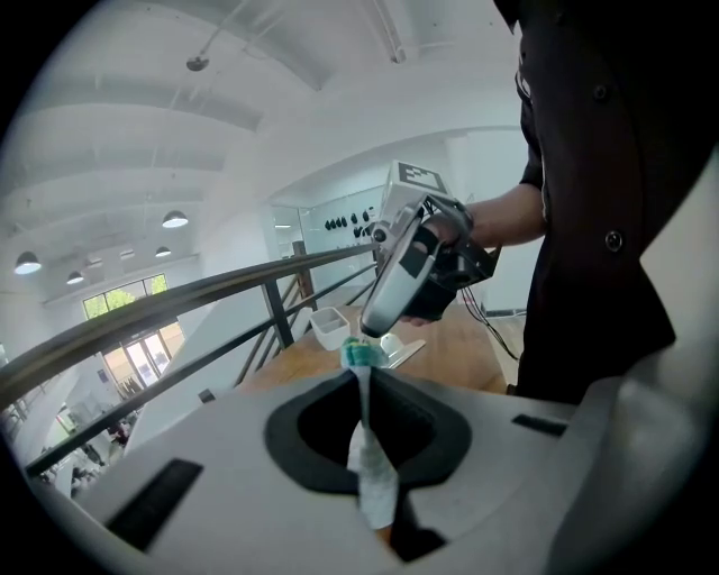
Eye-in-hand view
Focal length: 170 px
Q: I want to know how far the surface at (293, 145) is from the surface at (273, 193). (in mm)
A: ~863 mm.
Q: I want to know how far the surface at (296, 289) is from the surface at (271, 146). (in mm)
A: ~2558 mm.
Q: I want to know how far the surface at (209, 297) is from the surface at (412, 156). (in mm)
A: ~3806 mm.
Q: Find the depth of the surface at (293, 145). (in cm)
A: ~209.5 cm.
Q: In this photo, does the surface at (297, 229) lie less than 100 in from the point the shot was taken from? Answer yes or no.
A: No.
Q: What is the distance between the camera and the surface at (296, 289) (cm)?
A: ~275.9 cm.
